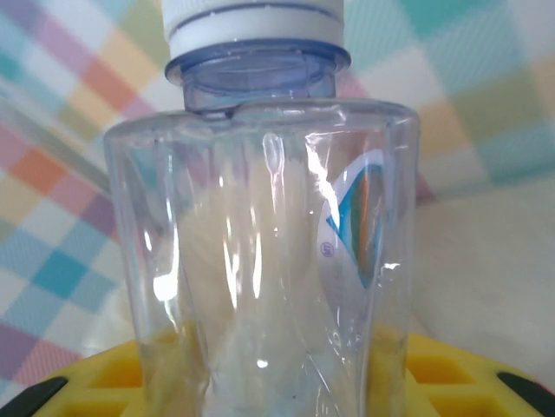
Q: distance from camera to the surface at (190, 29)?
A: 6.2 cm.
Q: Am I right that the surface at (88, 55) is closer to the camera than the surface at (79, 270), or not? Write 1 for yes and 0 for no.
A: 1
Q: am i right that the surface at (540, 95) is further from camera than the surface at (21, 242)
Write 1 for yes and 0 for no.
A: 0
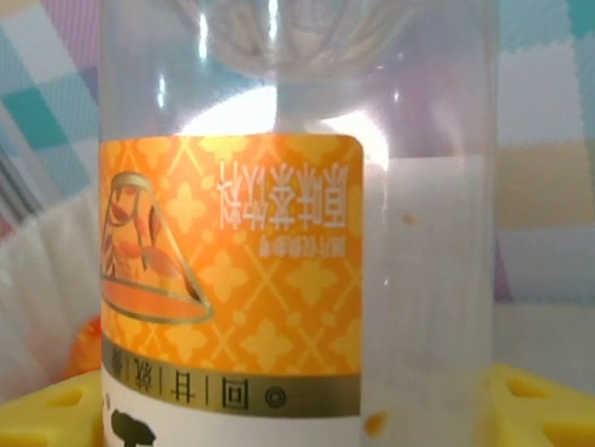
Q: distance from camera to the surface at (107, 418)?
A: 7.3 cm.
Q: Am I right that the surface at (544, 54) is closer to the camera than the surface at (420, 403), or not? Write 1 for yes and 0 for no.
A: 0
